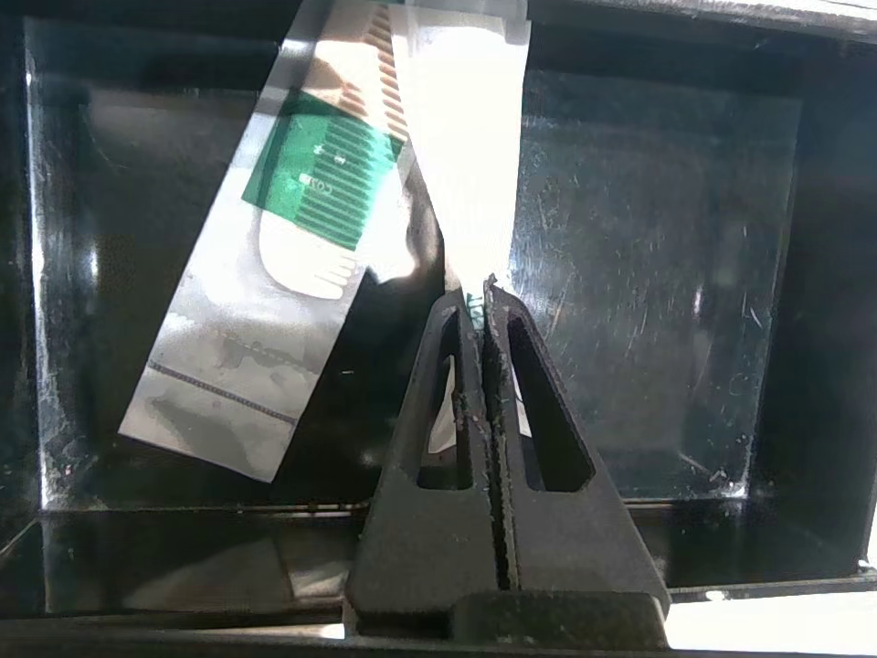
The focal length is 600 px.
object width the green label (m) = 0.028
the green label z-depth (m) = 0.138
